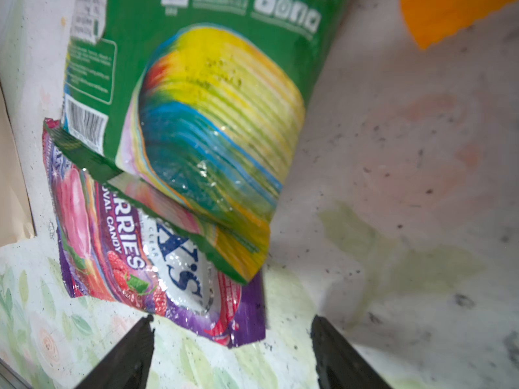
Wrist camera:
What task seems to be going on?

Picking up packets

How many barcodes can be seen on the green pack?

One

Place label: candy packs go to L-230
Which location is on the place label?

L-230

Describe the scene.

Two shiny, colorful packets overlap on a pale surface with a faded floral pattern. Dark gripper fingertips reach in from the bottom edge, and an orange item is partly visible in the top right corner. A plain tan item sits at the left edge.

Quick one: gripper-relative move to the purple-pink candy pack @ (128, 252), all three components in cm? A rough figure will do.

5 to the left; 1 up; 3 forward

